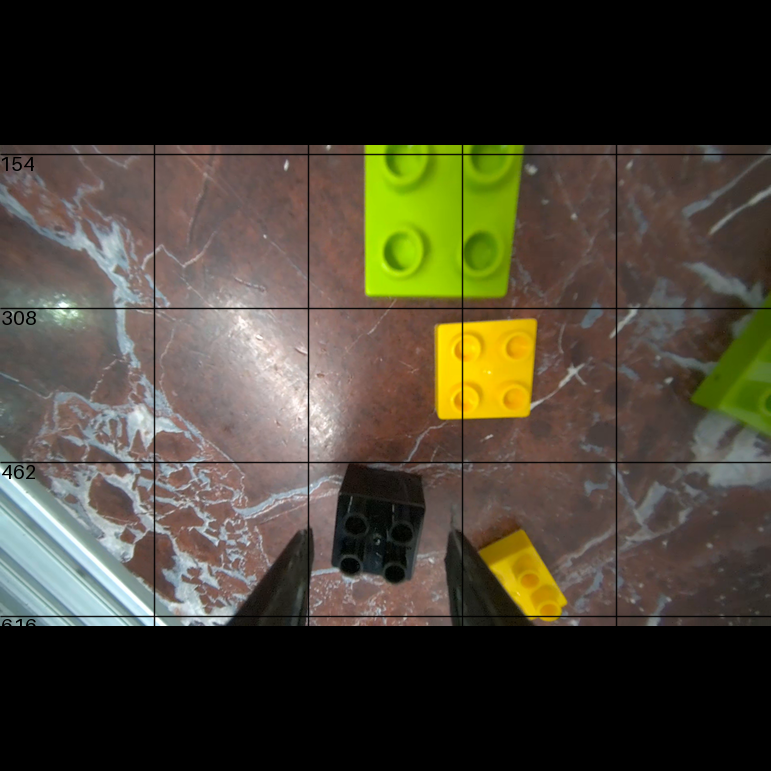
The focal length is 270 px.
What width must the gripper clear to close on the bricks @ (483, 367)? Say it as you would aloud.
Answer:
three centimetres
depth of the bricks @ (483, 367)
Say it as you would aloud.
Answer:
nine centimetres
